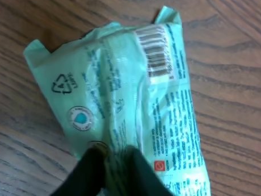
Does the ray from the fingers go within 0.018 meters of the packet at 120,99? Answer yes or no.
No
